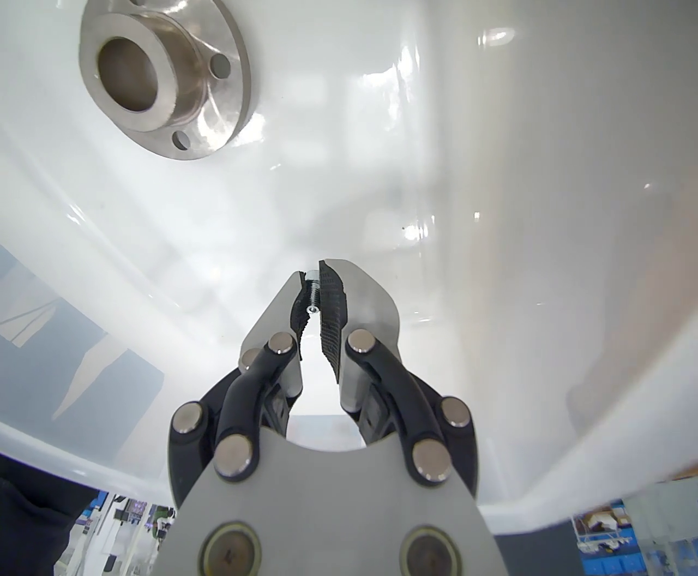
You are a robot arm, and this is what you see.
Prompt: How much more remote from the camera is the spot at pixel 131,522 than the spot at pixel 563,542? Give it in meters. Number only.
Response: 2.86

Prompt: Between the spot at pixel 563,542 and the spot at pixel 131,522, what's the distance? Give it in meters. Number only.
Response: 5.21

